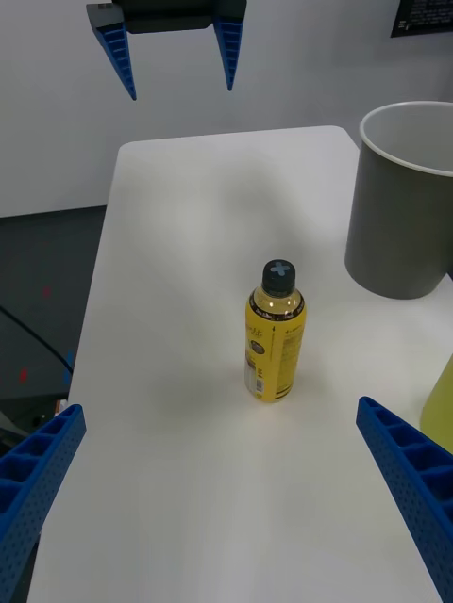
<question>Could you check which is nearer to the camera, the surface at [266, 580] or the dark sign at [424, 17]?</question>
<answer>surface at [266, 580]</answer>
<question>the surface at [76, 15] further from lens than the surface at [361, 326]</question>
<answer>yes</answer>
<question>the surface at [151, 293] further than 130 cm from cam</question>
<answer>no</answer>
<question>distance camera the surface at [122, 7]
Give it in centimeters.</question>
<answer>39.1</answer>
